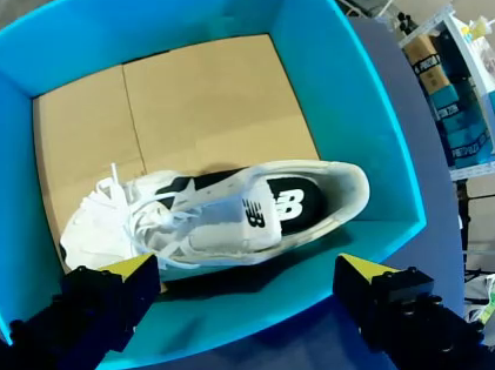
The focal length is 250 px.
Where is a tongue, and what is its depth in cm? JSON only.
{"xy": [240, 222], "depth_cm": 17.9}
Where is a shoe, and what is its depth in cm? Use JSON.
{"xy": [212, 222], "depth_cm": 18.0}
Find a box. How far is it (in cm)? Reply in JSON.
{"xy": [126, 19], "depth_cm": 20.2}
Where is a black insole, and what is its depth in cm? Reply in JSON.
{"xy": [300, 201], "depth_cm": 25.1}
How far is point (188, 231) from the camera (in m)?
0.18
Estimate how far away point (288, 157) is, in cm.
30.7
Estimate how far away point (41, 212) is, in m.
0.21
